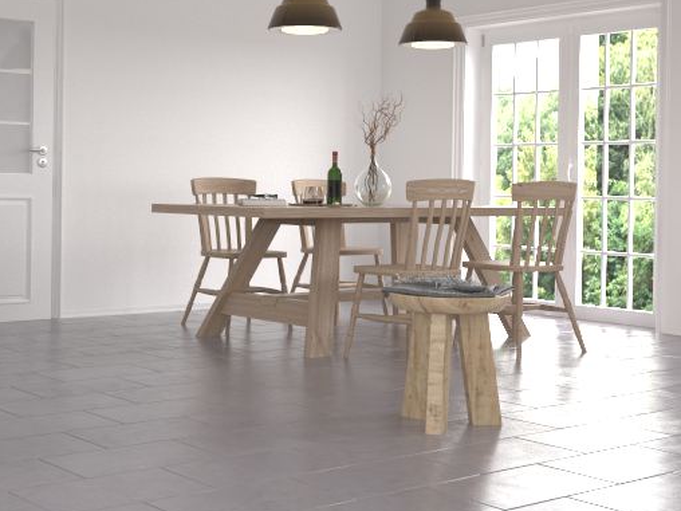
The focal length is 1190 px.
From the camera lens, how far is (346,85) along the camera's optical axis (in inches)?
351

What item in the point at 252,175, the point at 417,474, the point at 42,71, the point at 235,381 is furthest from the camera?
the point at 252,175

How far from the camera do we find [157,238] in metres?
7.86

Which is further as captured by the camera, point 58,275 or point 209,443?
point 58,275

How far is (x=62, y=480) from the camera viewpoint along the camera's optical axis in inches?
134

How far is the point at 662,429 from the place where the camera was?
442 centimetres

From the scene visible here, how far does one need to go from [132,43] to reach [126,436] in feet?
13.7

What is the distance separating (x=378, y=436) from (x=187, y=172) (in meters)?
4.19

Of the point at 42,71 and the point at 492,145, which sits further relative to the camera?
the point at 492,145

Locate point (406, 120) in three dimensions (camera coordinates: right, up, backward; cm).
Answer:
(49, 102, -895)

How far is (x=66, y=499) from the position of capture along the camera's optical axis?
320 centimetres

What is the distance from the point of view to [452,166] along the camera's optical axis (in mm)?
8612

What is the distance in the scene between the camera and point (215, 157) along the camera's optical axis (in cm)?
814

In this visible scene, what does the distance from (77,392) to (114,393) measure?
16 cm

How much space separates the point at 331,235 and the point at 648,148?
8.14ft

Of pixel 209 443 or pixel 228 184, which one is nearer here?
pixel 209 443

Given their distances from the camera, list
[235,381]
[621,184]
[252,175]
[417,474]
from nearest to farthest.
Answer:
[417,474] < [235,381] < [621,184] < [252,175]

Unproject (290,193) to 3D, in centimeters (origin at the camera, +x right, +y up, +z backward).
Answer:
(-37, 45, -861)

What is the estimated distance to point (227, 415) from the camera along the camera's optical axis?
14.6 ft

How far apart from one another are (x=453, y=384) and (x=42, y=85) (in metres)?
3.44

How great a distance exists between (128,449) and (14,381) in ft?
4.64

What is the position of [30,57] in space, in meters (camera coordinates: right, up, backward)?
(-1.92, 1.23, -7.18)

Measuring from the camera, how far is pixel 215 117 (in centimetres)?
812
